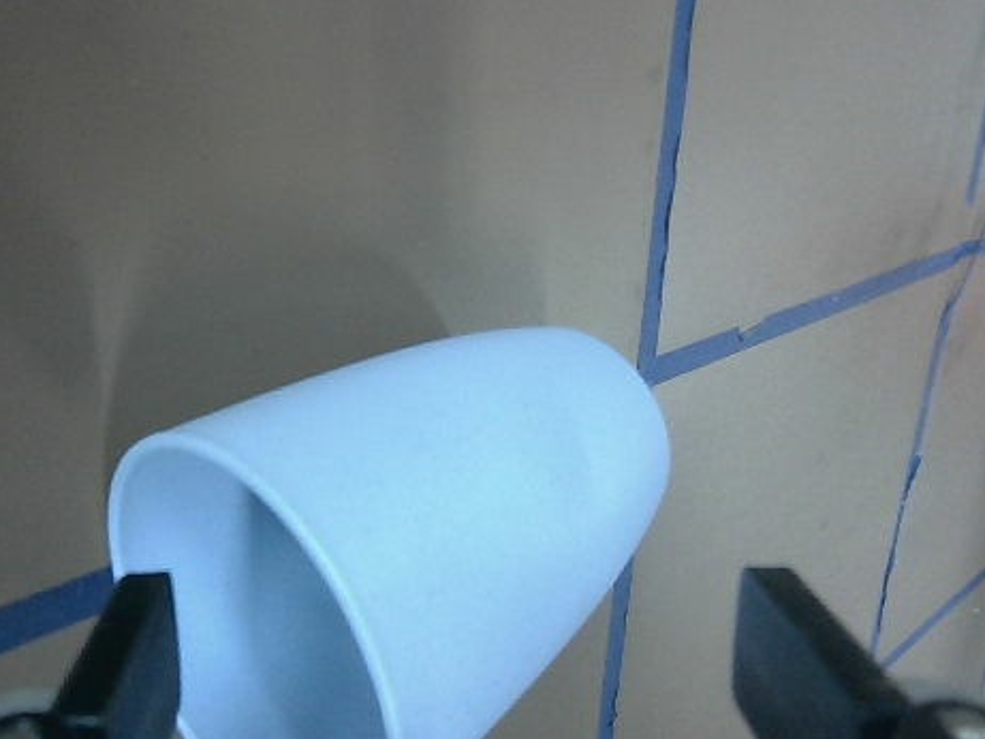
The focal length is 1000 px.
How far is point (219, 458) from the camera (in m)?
0.156
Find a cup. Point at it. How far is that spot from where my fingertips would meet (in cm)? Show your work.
Where the fingertips would meet: pixel (456, 591), depth ≈ 15.9 cm
Cup: pixel (389, 535), depth ≈ 15.4 cm
Forward = object depth - fingertip depth = 15.4 - 15.9 = -0.5 cm
Right of the fingertips ≈ -1.1 cm
Down from the fingertips ≈ -1.0 cm
Distance = √(forward² + right² + down²) = √((-0.5)² + (-1.1)² + (-1.0)²) = 1.6 cm
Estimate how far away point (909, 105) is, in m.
0.386
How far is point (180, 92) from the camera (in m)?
0.185
